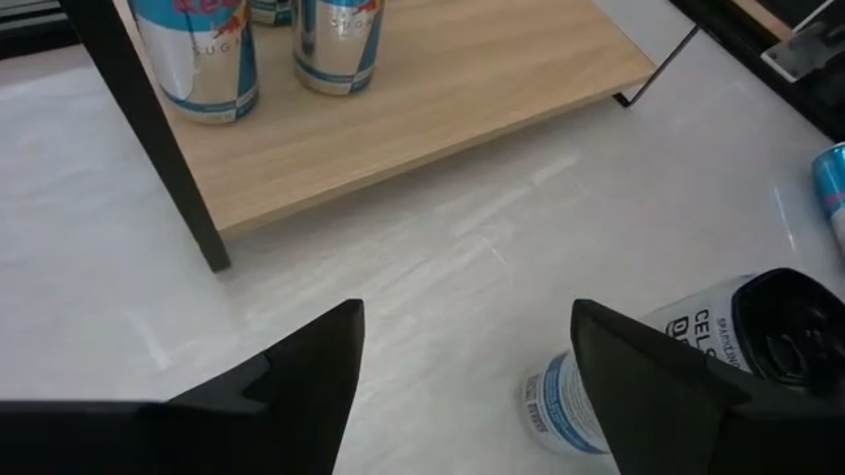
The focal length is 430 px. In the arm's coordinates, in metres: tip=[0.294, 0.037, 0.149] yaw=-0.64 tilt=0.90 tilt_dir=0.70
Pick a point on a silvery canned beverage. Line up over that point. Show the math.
Silvery canned beverage: at (194, 31)
Going straight down, the gripper lands at: (368, 408)
Error right in the image ≈ -0.105 m
Error up in the image ≈ 0.135 m
Image right, in the arm's axes = (cos(yaw), sin(yaw)) = (cos(-0.64), sin(-0.64)) = (0.802, -0.597)
Image up, in the arm's axes = (-sin(yaw), cos(yaw)) = (0.597, 0.802)
Move = error right × image right + error up × image up = -0.105 × (0.802, -0.597) + 0.135 × (0.597, 0.802) = (-0.004, 0.171) m
Target = tip + move = (0.294, 0.037) + (-0.004, 0.171) = (0.290, 0.208) m
Length of the move = √((-0.004)² + 0.171²) = 0.171 m
Lined up to begin with (within 0.02 m)? 0.171 ≥ 0.02, so no
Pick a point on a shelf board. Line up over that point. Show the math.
Shelf board: at (491, 63)
Going straight down, the gripper lands at: (368, 408)
Error right in the image ≈ 0.069 m
Error up in the image ≈ 0.244 m
Image right, in the arm's axes = (cos(yaw), sin(yaw)) = (cos(-0.64), sin(-0.64)) = (0.802, -0.597)
Image up, in the arm's axes = (-sin(yaw), cos(yaw)) = (0.597, 0.802)
Move = error right × image right + error up × image up = 0.069 × (0.802, -0.597) + 0.244 × (0.597, 0.802) = (0.201, 0.154) m
Target = tip + move = (0.294, 0.037) + (0.201, 0.154) = (0.495, 0.191) m
Length of the move = √(0.201² + 0.154²) = 0.253 m
Lined up to begin with (within 0.02 m)? 0.253 ≥ 0.02, so no
